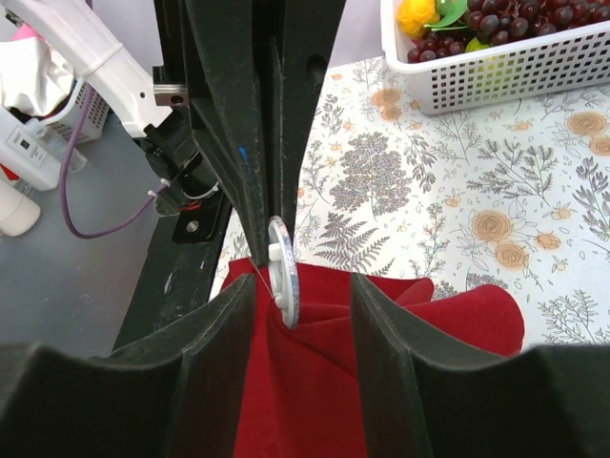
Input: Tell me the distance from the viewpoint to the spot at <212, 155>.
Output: It's about 180 millimetres away.
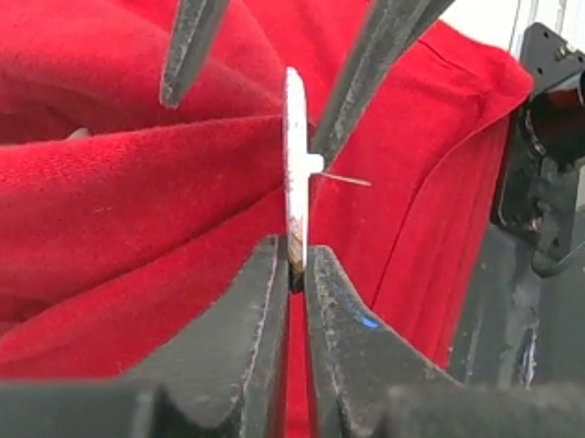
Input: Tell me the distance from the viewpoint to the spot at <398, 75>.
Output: It's about 511 millimetres away.
